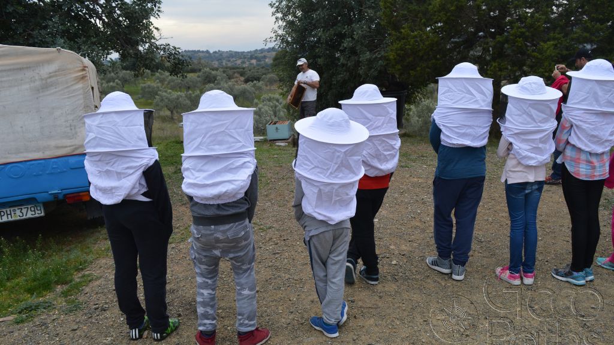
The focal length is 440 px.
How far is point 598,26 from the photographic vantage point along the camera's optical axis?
977cm

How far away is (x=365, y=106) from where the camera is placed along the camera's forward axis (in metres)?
3.90

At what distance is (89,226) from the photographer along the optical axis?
662 centimetres

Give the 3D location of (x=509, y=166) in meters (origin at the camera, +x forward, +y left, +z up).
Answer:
(4.09, -1.88, 0.05)

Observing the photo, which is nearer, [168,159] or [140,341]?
[140,341]

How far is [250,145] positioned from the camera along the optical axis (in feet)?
10.6

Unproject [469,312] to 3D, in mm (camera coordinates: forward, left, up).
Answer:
(3867, -1430, -1230)

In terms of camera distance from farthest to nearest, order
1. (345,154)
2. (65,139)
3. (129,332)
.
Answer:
(65,139), (129,332), (345,154)

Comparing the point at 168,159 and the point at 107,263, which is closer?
the point at 107,263

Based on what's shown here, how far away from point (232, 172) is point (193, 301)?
1.75m

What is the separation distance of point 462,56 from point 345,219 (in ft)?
31.8

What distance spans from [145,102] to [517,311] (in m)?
31.6

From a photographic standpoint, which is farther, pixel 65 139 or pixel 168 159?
pixel 168 159

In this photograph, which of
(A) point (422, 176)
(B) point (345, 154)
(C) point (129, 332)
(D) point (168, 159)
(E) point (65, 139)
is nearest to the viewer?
(B) point (345, 154)

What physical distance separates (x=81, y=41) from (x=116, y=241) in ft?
22.6

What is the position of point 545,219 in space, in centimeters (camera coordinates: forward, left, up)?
(613, -333, -66)

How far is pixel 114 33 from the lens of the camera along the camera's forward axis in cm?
979

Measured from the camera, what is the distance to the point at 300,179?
3361 mm

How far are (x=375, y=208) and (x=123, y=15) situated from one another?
26.7 feet

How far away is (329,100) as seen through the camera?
1570 centimetres

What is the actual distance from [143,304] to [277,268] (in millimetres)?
1421

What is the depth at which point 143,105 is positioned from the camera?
30578mm

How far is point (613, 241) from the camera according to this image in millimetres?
4617
